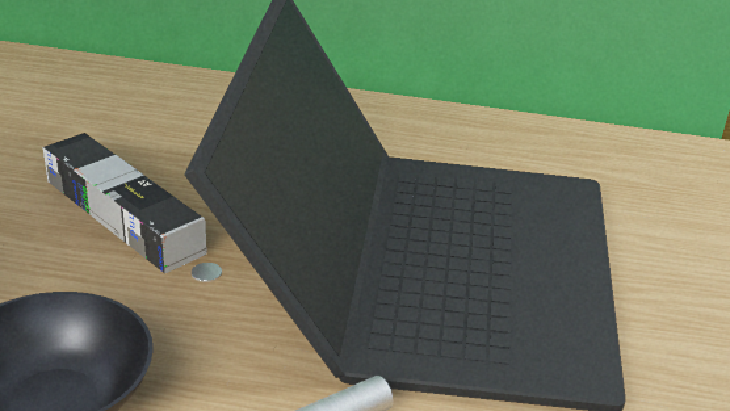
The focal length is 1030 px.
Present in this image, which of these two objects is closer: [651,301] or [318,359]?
[318,359]

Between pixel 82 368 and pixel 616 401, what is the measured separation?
40.3 cm

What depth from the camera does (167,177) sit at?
1.018 metres

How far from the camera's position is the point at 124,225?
915 millimetres

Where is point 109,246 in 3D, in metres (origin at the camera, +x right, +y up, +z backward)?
(-0.223, -0.036, -0.923)

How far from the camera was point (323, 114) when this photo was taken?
935 mm

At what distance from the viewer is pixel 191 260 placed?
35.73 inches

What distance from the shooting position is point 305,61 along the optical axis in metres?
0.943

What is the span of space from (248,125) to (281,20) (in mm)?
170

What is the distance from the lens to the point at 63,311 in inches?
31.44

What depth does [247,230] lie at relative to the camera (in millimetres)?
731

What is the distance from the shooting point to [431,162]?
104.5cm

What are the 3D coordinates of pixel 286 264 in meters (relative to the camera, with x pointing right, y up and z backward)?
(-0.057, -0.043, -0.764)

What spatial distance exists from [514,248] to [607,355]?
0.152m

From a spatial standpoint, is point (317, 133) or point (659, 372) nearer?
point (659, 372)

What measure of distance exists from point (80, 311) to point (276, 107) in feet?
0.726
